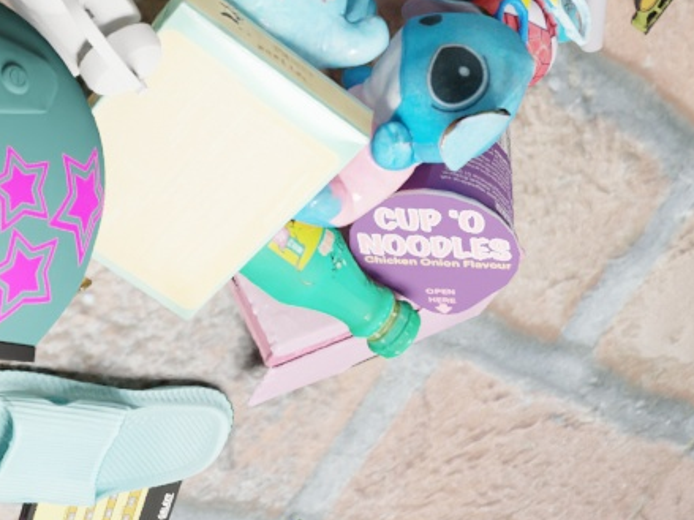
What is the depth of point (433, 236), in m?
1.012
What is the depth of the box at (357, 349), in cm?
114.6
